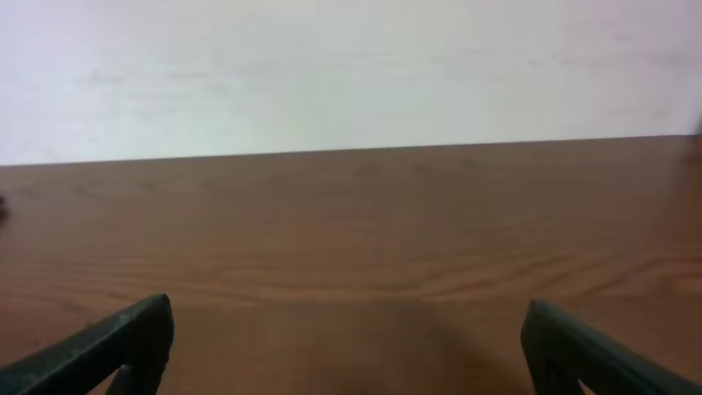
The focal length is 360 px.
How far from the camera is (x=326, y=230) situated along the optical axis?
41.9 cm

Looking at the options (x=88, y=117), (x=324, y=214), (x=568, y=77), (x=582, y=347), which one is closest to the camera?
(x=582, y=347)

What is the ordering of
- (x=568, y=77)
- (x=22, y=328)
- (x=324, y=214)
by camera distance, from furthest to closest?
(x=568, y=77) → (x=324, y=214) → (x=22, y=328)

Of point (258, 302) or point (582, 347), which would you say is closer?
point (582, 347)

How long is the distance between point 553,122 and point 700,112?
232 mm

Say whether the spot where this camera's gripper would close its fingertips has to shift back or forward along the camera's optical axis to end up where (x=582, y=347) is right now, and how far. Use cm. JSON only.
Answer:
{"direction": "back", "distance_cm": 2.4}

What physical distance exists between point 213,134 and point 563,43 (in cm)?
57.6

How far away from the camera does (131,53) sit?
552 millimetres

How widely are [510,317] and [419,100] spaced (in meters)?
0.381

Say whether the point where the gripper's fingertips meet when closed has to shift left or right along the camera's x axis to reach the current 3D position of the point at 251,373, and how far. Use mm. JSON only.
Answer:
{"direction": "left", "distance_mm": 72}

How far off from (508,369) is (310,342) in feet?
0.493

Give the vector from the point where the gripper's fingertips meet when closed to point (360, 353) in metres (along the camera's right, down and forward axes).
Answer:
(0.010, 0.088, 0.181)

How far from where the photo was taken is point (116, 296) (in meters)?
0.344

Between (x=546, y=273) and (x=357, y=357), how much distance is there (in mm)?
201

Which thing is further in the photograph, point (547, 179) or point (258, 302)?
point (547, 179)

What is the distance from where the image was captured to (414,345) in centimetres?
28.0

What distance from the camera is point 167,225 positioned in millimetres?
447

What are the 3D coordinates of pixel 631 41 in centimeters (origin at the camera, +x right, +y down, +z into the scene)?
(42.4, -23.2, 52.7)

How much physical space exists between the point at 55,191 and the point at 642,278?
0.763 m

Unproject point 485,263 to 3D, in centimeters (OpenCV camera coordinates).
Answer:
(13.8, 6.8, 35.6)

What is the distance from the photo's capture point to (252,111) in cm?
59.3

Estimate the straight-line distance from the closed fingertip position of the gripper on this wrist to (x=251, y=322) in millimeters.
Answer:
241

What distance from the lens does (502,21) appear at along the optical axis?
1.701 ft

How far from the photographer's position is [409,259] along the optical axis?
36.8 cm

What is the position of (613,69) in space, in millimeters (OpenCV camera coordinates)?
(413, -196, 547)

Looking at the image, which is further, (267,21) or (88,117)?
(88,117)

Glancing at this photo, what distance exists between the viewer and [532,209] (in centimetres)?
43.4
